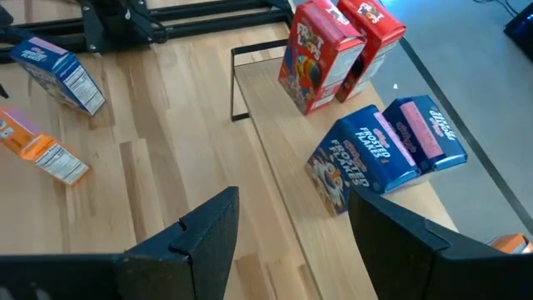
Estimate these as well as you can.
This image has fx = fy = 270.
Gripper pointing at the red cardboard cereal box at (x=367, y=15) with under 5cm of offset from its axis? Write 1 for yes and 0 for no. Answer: 0
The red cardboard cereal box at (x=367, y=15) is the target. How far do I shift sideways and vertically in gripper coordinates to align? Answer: 9.3cm right, 9.0cm up
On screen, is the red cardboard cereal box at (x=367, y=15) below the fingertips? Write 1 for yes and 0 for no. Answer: 0
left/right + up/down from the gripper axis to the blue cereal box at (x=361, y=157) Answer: 6.5cm right, 3.0cm down
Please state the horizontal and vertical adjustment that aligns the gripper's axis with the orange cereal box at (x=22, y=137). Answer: 31.5cm left, 4.5cm down
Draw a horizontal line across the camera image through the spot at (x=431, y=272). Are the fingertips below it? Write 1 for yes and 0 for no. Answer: 0
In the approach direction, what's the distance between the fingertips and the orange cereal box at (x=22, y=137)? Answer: approximately 21.4cm
